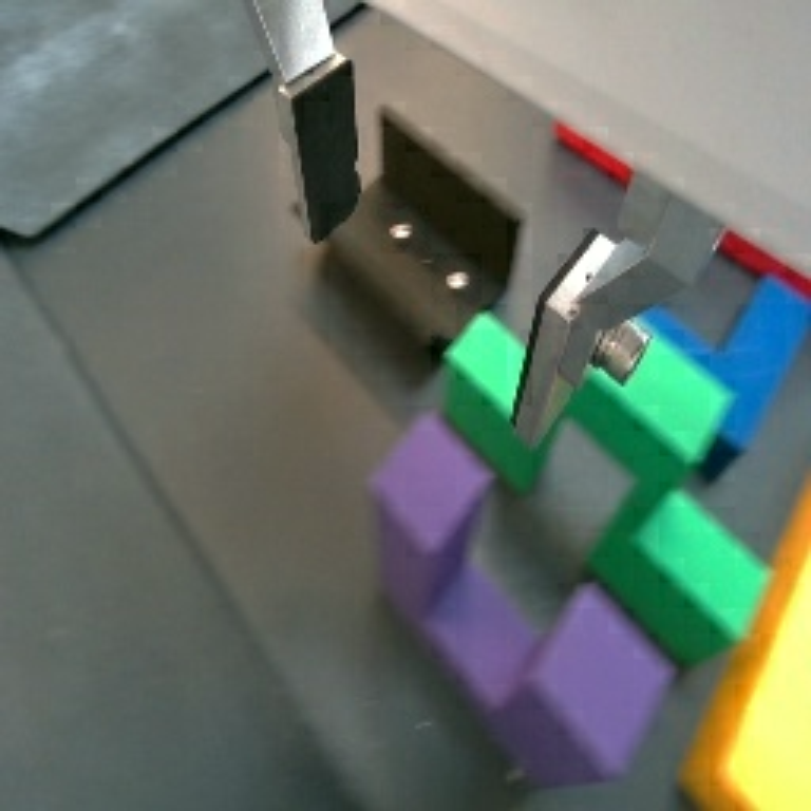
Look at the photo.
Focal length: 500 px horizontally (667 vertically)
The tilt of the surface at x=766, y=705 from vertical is 87 deg.
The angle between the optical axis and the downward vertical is 31 deg.
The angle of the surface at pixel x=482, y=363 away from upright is 88 deg.
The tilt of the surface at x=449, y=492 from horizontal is 0 deg.
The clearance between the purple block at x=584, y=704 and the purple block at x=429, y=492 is 1.4 inches.
